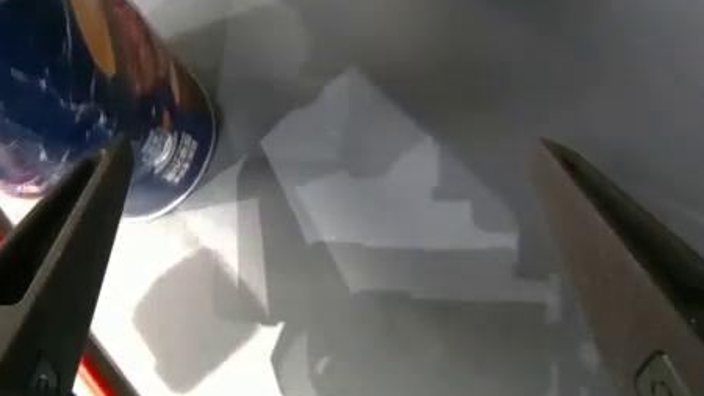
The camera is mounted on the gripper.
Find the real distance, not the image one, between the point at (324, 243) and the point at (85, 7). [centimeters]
Around 11.9cm
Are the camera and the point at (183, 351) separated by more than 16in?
No
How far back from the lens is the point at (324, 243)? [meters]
Around 0.194m
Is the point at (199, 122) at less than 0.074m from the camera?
No
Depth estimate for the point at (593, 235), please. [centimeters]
Around 10.3cm
